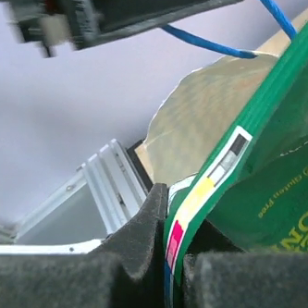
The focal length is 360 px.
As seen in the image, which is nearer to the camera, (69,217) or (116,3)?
(116,3)

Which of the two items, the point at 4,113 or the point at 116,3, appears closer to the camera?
the point at 116,3

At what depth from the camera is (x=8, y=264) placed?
0.035 metres

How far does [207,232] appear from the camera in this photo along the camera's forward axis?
92mm

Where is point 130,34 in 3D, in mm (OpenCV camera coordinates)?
(-9, -48, 146)

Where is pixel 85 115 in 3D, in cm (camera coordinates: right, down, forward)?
(-11.8, -6.7, 63.4)

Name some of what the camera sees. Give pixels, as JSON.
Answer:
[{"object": "green snack packet", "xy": [304, 175]}]

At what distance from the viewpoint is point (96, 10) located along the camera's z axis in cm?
13.4

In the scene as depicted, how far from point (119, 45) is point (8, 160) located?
272mm

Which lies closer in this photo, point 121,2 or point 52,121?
point 121,2

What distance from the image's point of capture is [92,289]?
0.033 metres

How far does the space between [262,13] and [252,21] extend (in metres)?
0.022

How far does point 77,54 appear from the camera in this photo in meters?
0.550

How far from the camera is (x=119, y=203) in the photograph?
63.7 cm

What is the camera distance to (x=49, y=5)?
12.7 cm

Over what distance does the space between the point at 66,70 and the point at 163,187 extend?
1.525 feet

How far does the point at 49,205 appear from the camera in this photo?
28.47 inches

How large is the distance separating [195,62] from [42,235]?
0.431m
